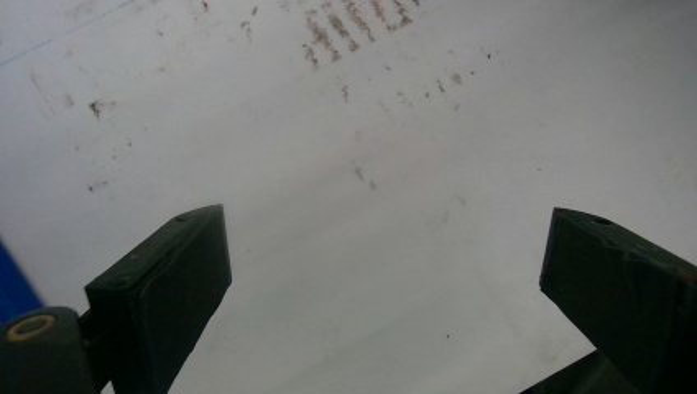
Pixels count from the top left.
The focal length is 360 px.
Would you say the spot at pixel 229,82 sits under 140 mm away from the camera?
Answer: nope
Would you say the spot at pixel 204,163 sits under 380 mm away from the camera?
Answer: yep
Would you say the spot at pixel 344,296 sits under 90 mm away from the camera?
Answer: nope
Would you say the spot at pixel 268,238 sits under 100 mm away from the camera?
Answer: nope
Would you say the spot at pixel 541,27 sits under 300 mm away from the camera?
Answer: yep
